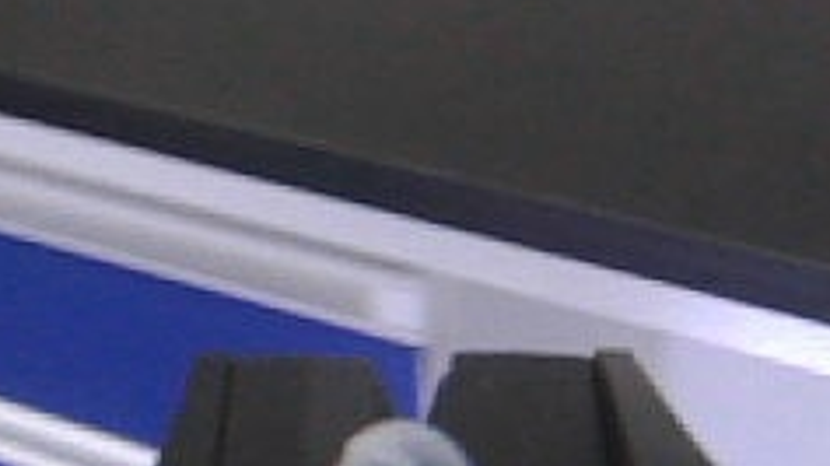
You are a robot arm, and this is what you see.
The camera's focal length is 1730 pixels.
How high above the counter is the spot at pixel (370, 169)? 0.000 meters
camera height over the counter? 0.341 meters
